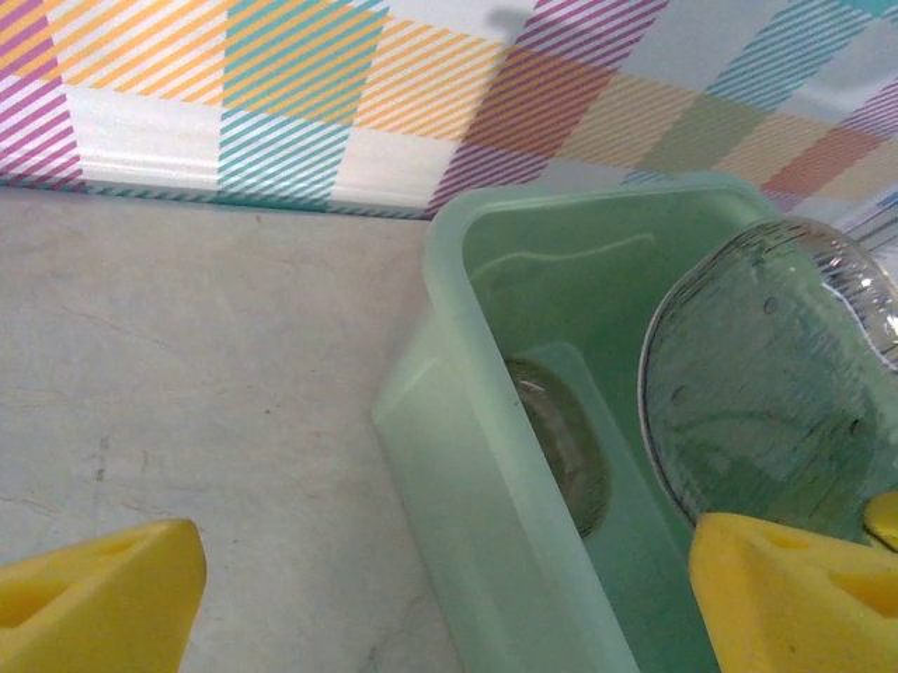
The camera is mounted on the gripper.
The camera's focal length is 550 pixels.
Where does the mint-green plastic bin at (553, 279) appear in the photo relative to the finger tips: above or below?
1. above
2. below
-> 1.
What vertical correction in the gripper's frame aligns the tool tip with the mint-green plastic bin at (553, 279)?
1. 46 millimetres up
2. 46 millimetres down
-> 2.
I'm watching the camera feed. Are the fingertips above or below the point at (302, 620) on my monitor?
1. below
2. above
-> 2.
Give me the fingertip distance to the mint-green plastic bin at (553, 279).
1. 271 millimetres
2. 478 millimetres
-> 1.
